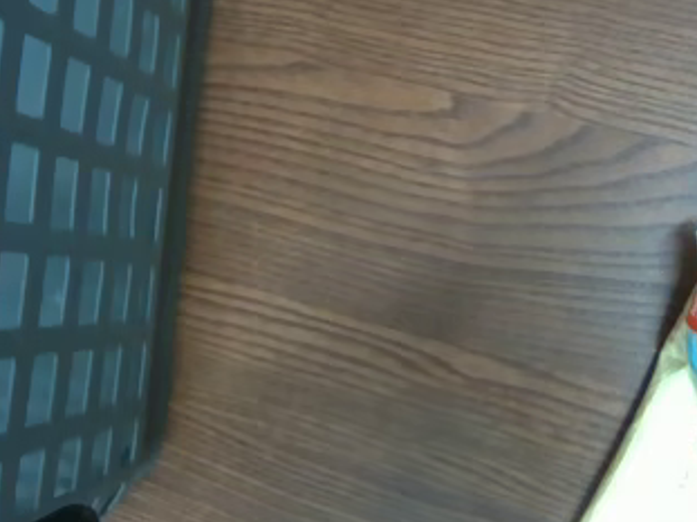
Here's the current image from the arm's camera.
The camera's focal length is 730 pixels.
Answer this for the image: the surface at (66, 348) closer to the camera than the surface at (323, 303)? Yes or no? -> Yes
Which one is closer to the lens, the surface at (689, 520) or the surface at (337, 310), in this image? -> The nearer one is the surface at (689, 520).
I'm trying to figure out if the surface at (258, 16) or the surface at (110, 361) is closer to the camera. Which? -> The surface at (110, 361), it seems.
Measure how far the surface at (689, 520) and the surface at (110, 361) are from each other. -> approx 0.263 meters
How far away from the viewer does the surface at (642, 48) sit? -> About 0.339 meters from the camera.
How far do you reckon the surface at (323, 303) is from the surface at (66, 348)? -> approx 0.126 meters
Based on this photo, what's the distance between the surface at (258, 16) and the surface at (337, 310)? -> Close to 0.162 meters.
